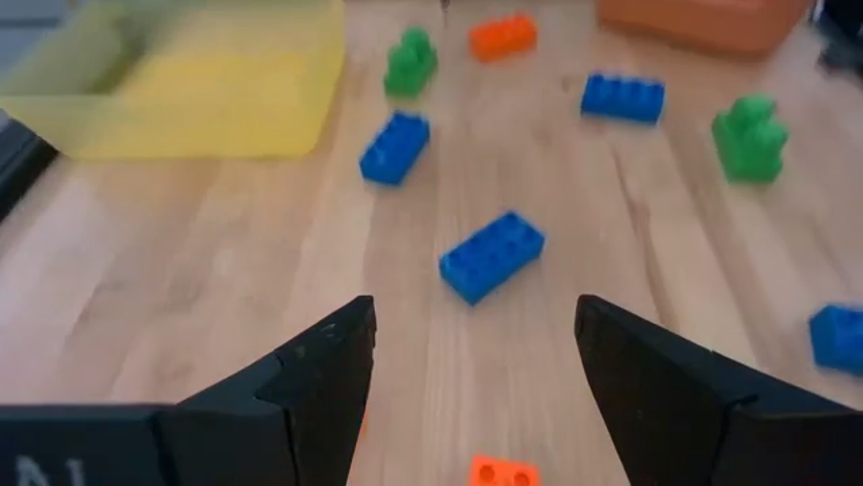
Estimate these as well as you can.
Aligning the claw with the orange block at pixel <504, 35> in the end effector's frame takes 0.06 metres to the right and 0.11 metres up.
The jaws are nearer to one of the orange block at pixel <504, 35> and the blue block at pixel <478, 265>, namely the blue block.
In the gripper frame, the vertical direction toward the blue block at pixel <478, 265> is down.
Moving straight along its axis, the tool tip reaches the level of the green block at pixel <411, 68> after 0.34 metres.
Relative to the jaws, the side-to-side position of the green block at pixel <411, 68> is 0.03 metres to the left.
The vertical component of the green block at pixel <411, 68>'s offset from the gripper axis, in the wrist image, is 0.07 metres up.
